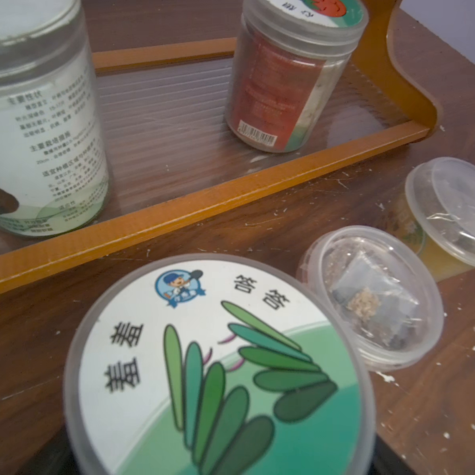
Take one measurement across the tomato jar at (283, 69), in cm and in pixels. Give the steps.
Actual size: about 7.7 cm
Edges: (233, 61), (338, 79)
Size in pixels = sqrt((338 - 233)^2 + (79 - 61)^2) = 107 px
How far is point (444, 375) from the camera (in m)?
0.189
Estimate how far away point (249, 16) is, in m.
0.176
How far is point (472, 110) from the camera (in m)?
0.368
